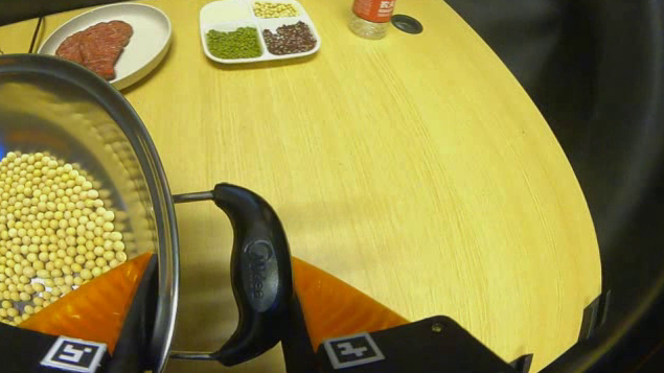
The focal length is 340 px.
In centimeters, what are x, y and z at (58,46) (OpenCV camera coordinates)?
(-38.3, -22.2, 32.1)

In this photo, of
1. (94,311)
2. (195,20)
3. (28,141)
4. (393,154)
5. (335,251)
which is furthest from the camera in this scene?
(195,20)

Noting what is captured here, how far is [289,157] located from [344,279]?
147 mm

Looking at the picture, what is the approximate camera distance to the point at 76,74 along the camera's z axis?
4.92 inches

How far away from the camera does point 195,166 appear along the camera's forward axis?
313 mm

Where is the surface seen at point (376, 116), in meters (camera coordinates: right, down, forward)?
(0.055, -0.088, 0.383)

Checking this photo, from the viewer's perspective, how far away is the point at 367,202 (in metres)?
0.331

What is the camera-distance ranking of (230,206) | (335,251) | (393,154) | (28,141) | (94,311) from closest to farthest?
1. (94,311)
2. (230,206)
3. (28,141)
4. (335,251)
5. (393,154)

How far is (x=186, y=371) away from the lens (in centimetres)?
21.7

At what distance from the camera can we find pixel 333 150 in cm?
35.1

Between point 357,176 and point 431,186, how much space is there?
0.083 meters

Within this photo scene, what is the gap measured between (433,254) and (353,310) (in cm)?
23.2

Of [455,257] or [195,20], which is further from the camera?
[195,20]

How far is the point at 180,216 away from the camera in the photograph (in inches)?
11.24

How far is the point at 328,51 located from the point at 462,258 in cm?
33.6

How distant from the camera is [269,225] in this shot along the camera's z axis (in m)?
0.123

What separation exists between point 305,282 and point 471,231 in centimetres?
26.5

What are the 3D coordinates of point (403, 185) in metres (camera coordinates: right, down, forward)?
(0.074, 0.001, 0.346)

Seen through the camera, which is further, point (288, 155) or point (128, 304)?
point (288, 155)

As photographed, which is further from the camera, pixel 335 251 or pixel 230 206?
pixel 335 251

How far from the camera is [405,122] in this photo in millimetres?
386

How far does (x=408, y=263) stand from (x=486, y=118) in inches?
9.61

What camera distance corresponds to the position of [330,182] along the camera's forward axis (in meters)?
0.333
